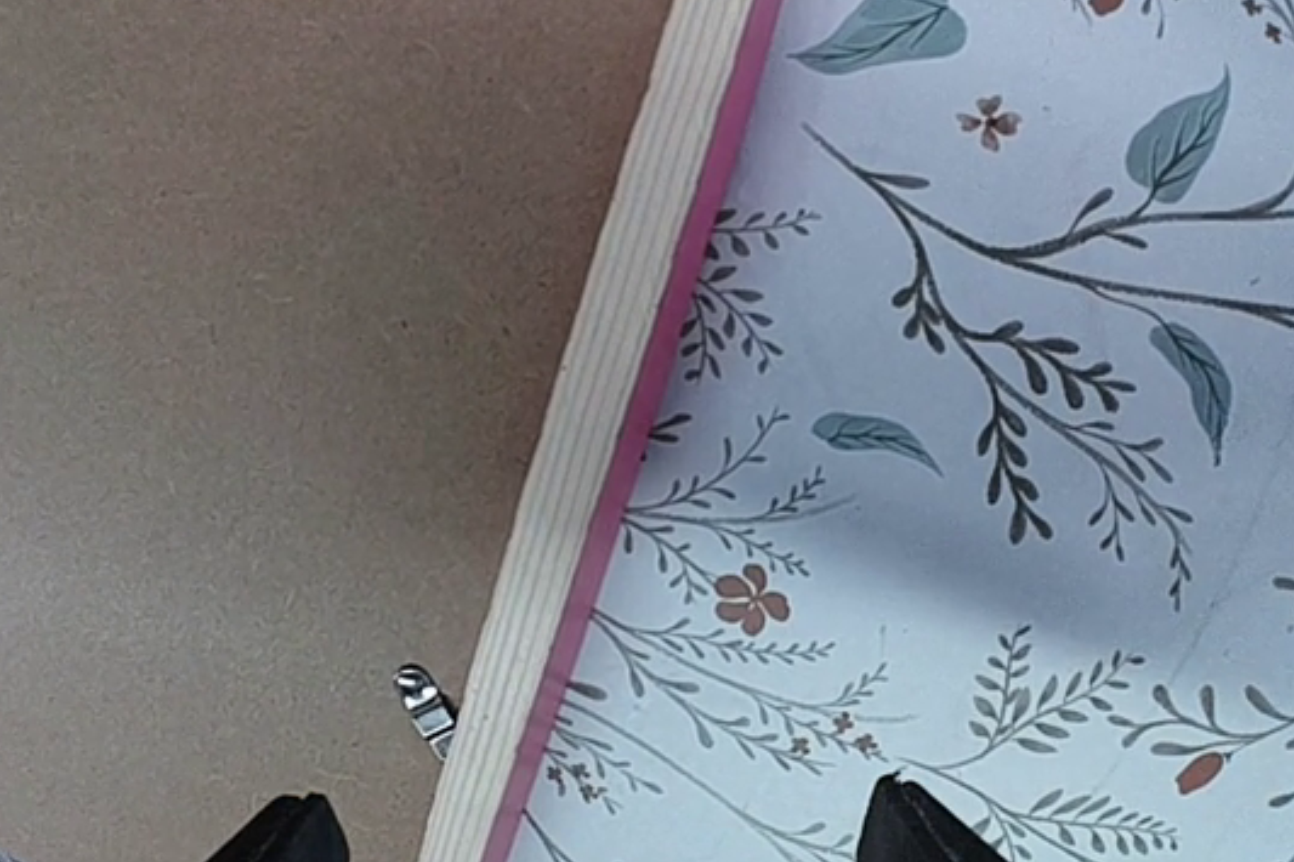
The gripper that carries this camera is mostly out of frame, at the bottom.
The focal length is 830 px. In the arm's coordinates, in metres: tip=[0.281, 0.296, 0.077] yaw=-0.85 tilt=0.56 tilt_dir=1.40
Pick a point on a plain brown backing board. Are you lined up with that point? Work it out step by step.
Plain brown backing board: pixel (210, 159)
Going straight down, the gripper lands at: (721, 672)
Offset right in the image ≈ -0.095 m
Offset up in the image ≈ 0.106 m
Image right, in the arm's axes = (cos(yaw), sin(yaw)) = (cos(-0.85), sin(-0.85)) = (0.660, -0.751)
Image up, in the arm's axes = (-sin(yaw), cos(yaw)) = (0.751, 0.660)
Move = offset right × image right + offset up × image up = -0.095 × (0.660, -0.751) + 0.106 × (0.751, 0.660) = (0.017, 0.141) m
Goal = tip + move = (0.281, 0.296) + (0.017, 0.141) = (0.298, 0.437) m
Length of the move = √(0.017² + 0.141²) = 0.142 m
Lined up (within 0.02 m)? 0.142 ≥ 0.02, so no
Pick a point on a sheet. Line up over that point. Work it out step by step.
Sheet: pixel (986, 523)
Going straight down, the gripper lands at: (721, 672)
Offset right in the image ≈ 0.050 m
Offset up in the image ≈ 0.030 m
Image right, in the arm's axes = (cos(yaw), sin(yaw)) = (cos(-0.85), sin(-0.85)) = (0.660, -0.751)
Image up, in the arm's axes = (-sin(yaw), cos(yaw)) = (0.751, 0.660)
Move = offset right × image right + offset up × image up = 0.050 × (0.660, -0.751) + 0.030 × (0.751, 0.660) = (0.056, -0.018) m
Goal = tip + move = (0.281, 0.296) + (0.056, -0.018) = (0.337, 0.278) m
Length of the move = √(0.056² + (-0.018)²) = 0.059 m
Already lined up (within 0.02 m)? 0.059 ≥ 0.02, so no
